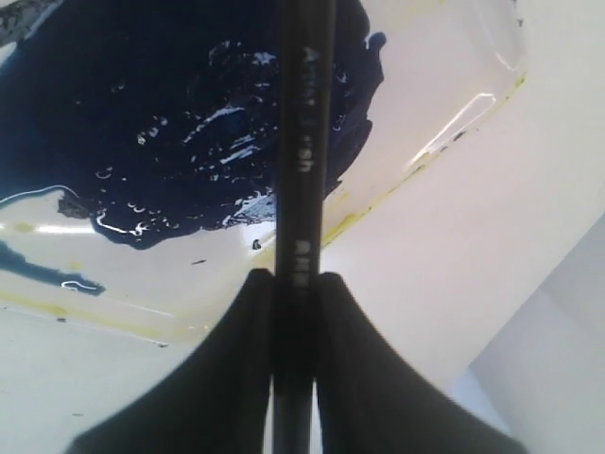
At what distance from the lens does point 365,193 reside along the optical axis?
0.873ft

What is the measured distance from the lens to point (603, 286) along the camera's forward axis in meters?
0.47

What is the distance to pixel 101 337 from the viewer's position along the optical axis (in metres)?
0.26

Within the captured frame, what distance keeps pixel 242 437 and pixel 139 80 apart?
0.476 ft

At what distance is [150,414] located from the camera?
6.3cm

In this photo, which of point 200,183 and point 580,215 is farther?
point 580,215

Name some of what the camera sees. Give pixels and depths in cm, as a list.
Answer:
- tray [454,124]: 25.6 cm
- brush [301,142]: 9.3 cm

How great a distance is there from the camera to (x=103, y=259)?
0.22 metres

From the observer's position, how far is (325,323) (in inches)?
3.82

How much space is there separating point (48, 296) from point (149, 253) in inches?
1.98

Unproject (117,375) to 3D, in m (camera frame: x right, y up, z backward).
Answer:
(-0.113, -0.104, -0.288)

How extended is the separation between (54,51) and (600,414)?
57.4cm

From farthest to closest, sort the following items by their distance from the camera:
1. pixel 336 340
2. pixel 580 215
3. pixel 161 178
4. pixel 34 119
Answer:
pixel 580 215
pixel 161 178
pixel 34 119
pixel 336 340

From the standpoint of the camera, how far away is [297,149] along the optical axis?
9.4cm

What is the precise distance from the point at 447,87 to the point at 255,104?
102mm

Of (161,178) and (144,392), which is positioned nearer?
(161,178)

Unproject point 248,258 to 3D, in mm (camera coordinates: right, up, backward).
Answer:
(-30, -30, -264)

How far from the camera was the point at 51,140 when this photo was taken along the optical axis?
0.17 meters
